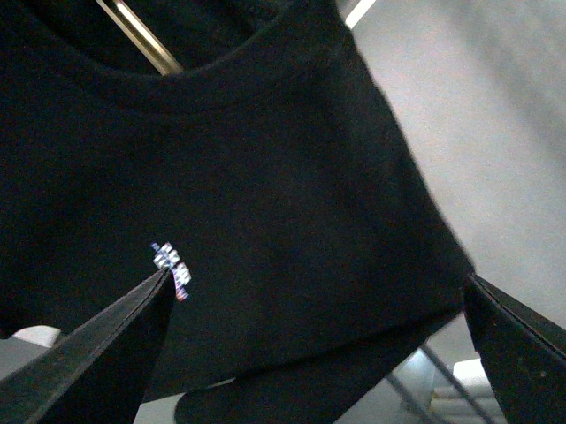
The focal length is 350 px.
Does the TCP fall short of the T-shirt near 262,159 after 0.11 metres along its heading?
no
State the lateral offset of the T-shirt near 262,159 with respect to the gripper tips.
The arm's lateral step to align the jaws with the T-shirt near 262,159 is 0.7 inches left.
